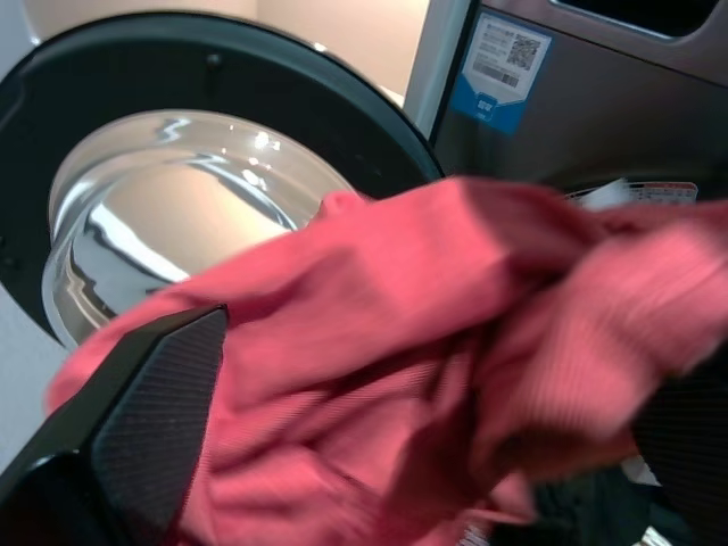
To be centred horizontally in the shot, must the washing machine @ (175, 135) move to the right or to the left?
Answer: Right.
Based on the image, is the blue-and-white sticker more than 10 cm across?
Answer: No.
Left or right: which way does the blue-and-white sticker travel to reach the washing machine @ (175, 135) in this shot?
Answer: Left.
